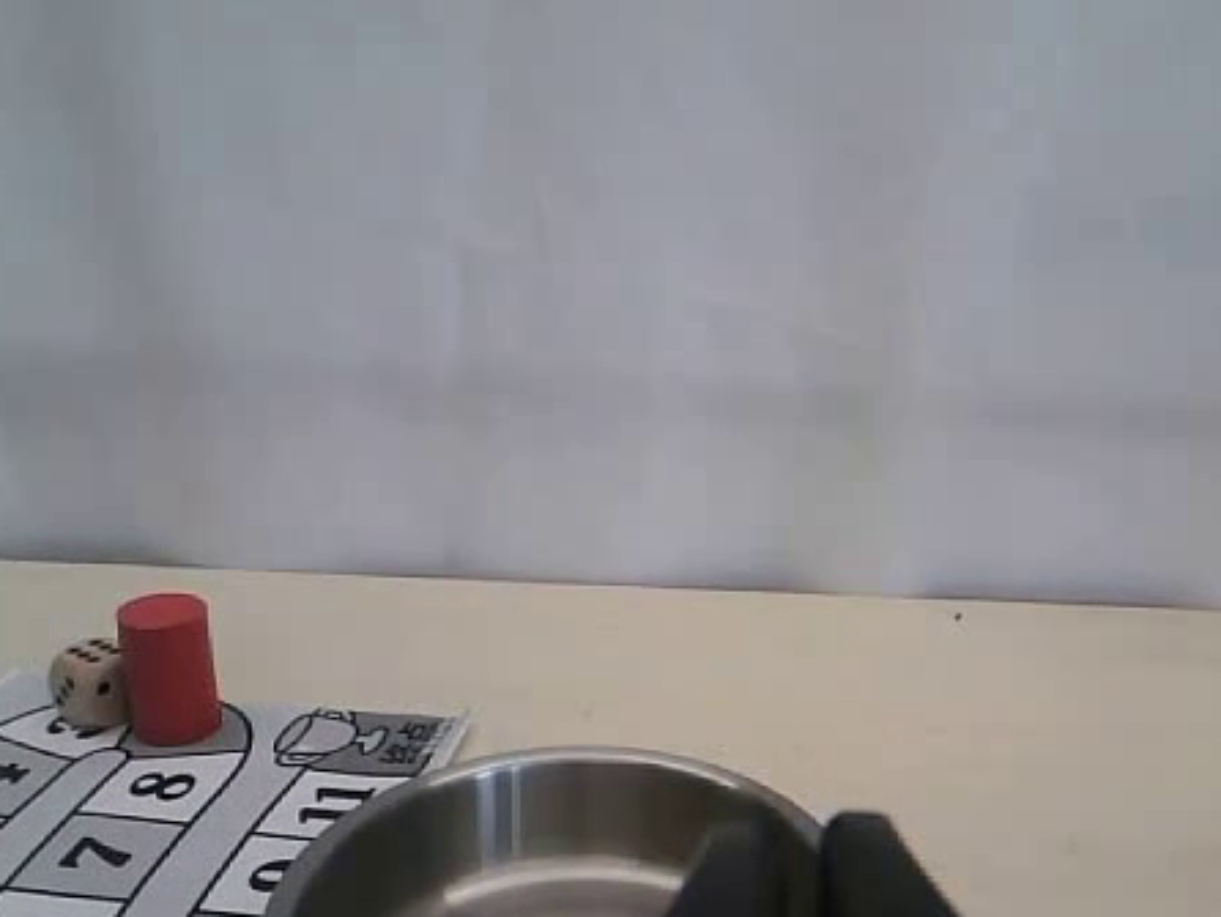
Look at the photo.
Input: Using depth, how far is the die at [88, 669] from the board at [72, 877]? In millimetres, please. Return JSON.
Output: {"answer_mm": 109}
Input: what is distance of the board to the camera
In millimetres, please. Return JSON.
Output: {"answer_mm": 480}
Input: Let me know whether the die at [88, 669] exceeds 70 mm in width. Return JSON.
Output: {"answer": false}
